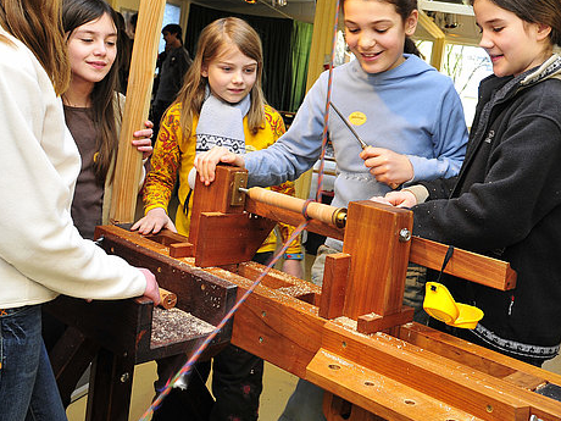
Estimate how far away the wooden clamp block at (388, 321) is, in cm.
103.1
